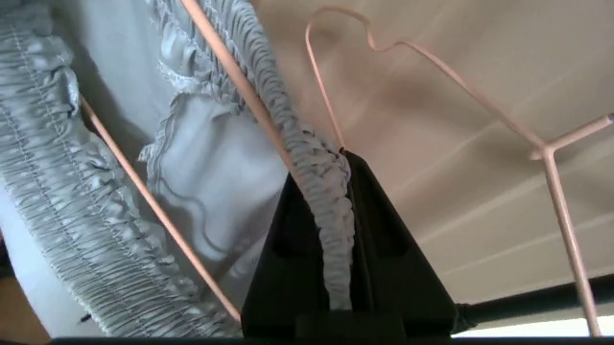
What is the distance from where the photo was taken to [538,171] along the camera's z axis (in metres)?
0.423

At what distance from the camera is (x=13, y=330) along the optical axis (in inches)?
26.33

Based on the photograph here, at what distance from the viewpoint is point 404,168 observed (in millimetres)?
459

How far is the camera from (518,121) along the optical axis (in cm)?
35.4

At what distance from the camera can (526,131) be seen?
366 mm

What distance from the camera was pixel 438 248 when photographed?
63.2 cm

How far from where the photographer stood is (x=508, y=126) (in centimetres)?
36.4
